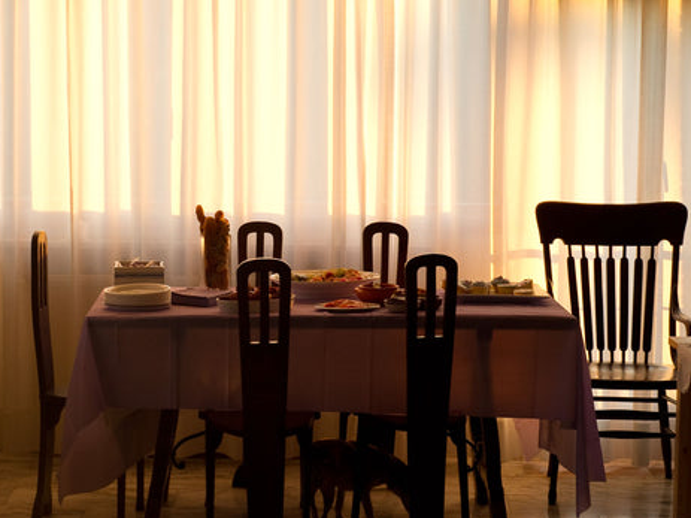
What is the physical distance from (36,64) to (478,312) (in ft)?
7.31

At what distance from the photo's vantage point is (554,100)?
482cm

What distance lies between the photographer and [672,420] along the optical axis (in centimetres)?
496

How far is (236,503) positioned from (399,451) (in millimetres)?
919

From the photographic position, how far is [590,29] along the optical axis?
15.7 ft

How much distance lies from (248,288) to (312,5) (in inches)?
67.4

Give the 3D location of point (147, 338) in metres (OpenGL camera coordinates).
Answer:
(-0.64, -0.25, -3.65)

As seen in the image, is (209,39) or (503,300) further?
(209,39)

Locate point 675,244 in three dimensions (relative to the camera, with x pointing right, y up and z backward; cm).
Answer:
(127, 6, -448)

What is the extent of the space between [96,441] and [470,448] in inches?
71.2

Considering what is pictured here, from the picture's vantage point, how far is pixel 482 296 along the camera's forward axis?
12.9 feet

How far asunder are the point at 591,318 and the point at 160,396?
1.84m

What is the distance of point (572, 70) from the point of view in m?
4.80

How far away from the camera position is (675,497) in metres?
3.55

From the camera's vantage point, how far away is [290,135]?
4.77m

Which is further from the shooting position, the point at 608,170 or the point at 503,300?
the point at 608,170

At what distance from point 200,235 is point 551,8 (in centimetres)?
173

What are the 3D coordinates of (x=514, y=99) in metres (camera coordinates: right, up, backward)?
(0.70, 0.67, -4.81)

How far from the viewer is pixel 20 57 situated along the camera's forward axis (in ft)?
15.5

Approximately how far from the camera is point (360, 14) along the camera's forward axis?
4.72m

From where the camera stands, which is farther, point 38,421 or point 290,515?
point 38,421
